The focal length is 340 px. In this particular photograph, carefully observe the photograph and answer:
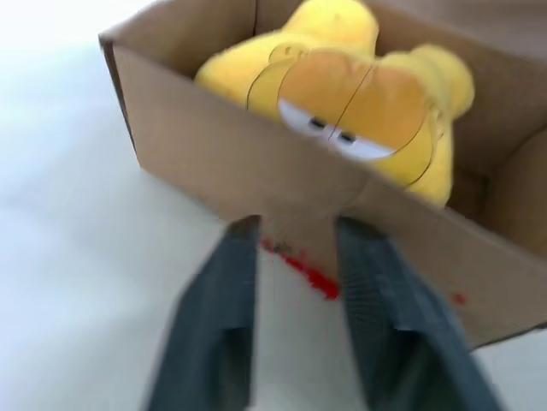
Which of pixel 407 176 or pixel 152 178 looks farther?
pixel 152 178

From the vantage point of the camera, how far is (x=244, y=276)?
2.67 inches

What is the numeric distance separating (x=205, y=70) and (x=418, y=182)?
0.279 ft

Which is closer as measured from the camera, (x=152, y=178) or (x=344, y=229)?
(x=344, y=229)

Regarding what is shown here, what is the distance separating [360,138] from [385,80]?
24mm

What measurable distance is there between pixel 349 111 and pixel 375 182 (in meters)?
0.032

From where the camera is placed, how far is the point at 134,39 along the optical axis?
0.360 feet

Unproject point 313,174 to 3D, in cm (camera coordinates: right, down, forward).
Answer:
(1.1, -0.9, 9.7)

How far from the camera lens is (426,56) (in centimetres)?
13.7

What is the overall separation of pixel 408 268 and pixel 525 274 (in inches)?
1.22

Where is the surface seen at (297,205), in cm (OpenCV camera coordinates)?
(0.8, 0.0, 10.9)

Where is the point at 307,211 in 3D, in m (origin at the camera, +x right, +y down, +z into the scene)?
(0.011, 0.002, 0.108)

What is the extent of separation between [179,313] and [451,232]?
0.063 meters

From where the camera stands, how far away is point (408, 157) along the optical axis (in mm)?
111

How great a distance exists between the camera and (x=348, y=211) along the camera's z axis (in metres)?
0.097

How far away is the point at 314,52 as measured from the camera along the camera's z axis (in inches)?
4.66

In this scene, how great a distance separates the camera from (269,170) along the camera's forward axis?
4.22 inches

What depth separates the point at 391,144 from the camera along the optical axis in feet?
0.350

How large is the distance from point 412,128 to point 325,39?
0.054 meters

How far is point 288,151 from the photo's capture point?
0.318ft

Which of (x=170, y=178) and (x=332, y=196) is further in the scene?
(x=170, y=178)
